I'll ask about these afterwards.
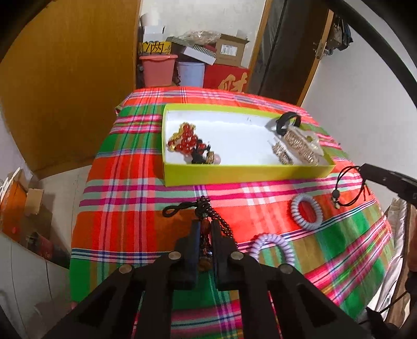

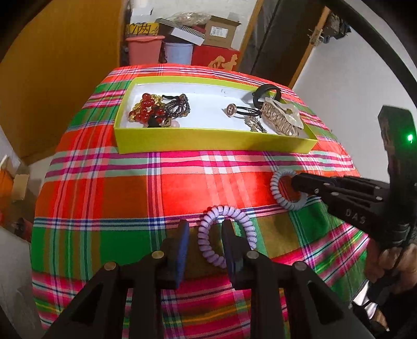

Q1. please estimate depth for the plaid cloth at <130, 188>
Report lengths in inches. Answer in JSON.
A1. {"result_in": 5.3}

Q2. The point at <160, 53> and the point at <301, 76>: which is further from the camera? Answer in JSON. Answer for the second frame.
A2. {"result": "point at <301, 76>"}

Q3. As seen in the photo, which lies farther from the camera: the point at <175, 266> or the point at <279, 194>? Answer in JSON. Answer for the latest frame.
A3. {"result": "point at <279, 194>"}

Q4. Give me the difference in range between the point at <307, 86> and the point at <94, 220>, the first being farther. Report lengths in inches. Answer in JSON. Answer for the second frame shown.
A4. {"result_in": 51.7}

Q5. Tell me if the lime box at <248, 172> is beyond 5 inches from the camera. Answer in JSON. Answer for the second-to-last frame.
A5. {"result": true}

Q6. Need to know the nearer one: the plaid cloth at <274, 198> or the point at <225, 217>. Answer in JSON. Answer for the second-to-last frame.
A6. {"result": "point at <225, 217>"}

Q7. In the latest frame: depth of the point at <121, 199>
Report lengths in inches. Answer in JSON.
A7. {"result_in": 5.0}

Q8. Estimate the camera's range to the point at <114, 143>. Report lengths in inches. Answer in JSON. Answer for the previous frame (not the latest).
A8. {"result_in": 8.1}

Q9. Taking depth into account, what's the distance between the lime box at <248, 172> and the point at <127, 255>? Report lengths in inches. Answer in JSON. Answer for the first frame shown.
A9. {"result_in": 6.0}

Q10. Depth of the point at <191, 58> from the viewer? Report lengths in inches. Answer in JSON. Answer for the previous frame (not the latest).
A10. {"result_in": 30.9}

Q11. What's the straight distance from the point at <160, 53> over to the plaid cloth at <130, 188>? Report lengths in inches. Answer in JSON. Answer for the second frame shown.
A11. {"result_in": 40.5}

